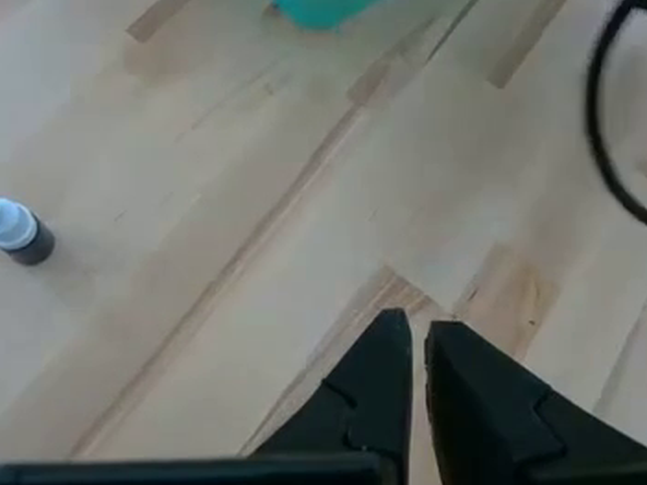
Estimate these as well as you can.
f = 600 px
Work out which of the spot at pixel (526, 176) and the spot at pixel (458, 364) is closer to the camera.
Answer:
the spot at pixel (458, 364)
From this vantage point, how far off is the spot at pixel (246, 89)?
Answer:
about 312mm
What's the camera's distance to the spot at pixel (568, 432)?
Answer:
about 63mm
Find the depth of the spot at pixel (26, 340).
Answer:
about 263mm
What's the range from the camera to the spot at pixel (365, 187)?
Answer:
about 306mm
